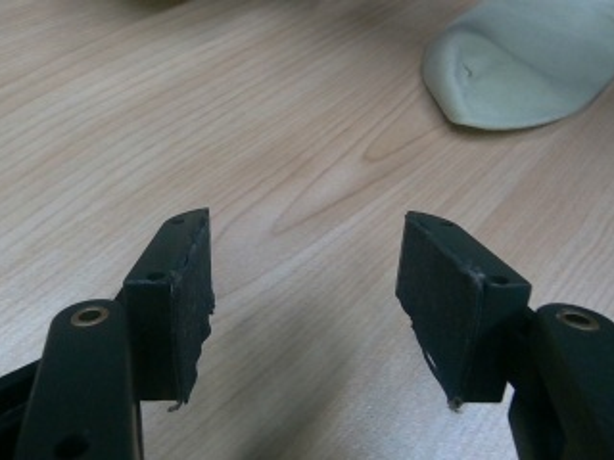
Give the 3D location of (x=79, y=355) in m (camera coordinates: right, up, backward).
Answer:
(-0.032, -0.018, -0.056)

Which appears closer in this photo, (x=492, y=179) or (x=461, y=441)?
(x=461, y=441)

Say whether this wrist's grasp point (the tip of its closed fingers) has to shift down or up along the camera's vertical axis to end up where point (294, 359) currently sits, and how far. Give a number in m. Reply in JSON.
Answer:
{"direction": "down", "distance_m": 0.029}

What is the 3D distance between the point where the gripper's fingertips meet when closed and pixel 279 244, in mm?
25

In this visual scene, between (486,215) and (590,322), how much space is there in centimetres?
9.3

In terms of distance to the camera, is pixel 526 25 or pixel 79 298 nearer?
pixel 79 298

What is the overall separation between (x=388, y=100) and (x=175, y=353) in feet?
0.49

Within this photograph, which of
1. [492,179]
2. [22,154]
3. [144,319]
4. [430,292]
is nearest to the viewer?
[144,319]

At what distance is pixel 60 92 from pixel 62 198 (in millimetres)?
54

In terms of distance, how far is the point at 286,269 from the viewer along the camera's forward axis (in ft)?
0.44

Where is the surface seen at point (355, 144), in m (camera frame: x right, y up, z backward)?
(0.019, 0.034, -0.168)

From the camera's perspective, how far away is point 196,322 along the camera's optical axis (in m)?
0.08

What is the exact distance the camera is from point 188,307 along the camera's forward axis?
0.08 metres

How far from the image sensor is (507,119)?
7.24 inches

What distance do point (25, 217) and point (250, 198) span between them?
0.243ft

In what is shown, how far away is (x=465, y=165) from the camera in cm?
17.1

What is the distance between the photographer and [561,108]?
19.6cm

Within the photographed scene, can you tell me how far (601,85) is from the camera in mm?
212

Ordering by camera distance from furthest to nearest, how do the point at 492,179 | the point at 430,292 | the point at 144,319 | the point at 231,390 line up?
the point at 492,179 → the point at 231,390 → the point at 430,292 → the point at 144,319

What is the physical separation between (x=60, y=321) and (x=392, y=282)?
10.0 cm

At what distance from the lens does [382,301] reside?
13.3cm

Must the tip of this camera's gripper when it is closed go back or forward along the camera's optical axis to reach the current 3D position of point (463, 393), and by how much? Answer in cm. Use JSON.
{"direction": "back", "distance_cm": 3.4}

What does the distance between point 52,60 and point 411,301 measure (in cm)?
17.5

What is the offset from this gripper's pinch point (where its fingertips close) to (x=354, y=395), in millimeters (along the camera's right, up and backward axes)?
(14, -38, -2)

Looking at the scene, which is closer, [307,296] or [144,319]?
[144,319]

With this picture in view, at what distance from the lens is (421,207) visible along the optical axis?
15.6 cm

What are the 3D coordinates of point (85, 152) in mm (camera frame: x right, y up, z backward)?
(-81, 28, -145)
